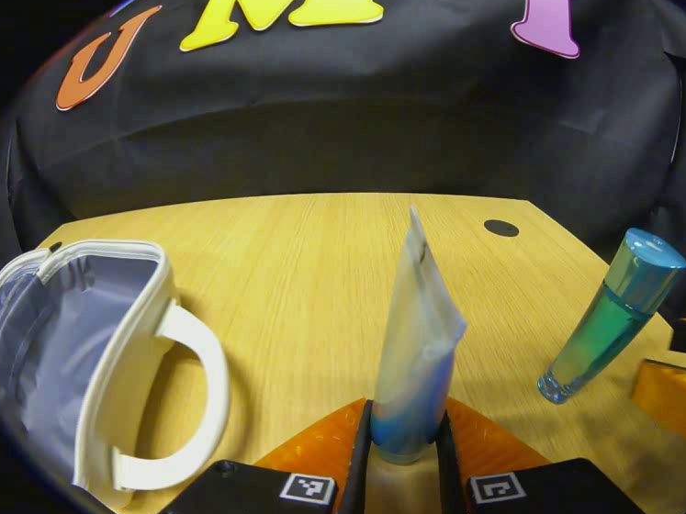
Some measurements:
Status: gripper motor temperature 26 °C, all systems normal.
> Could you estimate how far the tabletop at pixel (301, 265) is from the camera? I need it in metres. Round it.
Roughly 0.30 metres from the viewpoint.
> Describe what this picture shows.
A gripper with orange fingers holds a white-and-blue tube over a light wooden table, with a clear pouch with a white handle on the left, a green bottle with a shiny blue cap on the right, and a black backdrop with colorful letters behind.
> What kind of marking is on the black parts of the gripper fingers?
Each one carries a square black-and-white marker, like a simple pixelated code.
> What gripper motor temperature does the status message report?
26 °C
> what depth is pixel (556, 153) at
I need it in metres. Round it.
Around 0.37 metres.
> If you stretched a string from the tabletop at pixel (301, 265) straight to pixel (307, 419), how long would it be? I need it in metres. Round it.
It comes to 0.18 metres.
